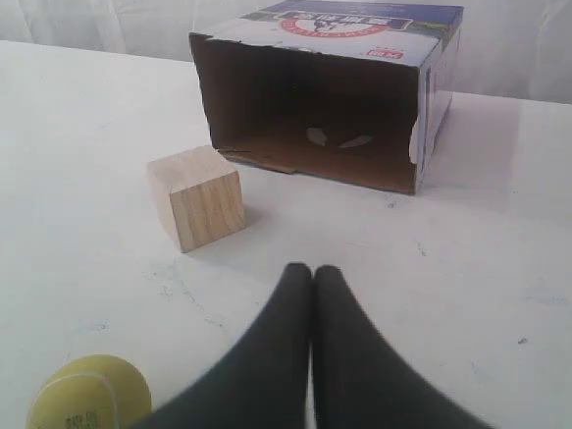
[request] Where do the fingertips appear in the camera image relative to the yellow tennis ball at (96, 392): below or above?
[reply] above
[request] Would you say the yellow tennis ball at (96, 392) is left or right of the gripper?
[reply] left
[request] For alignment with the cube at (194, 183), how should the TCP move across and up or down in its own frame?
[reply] 91mm left and 71mm down
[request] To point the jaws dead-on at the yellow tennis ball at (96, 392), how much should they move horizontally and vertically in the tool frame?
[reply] 104mm left and 111mm down
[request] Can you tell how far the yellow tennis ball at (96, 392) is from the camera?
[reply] 238mm
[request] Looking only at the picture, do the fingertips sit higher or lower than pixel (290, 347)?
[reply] higher
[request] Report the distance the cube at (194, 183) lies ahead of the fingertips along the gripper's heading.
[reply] 260mm
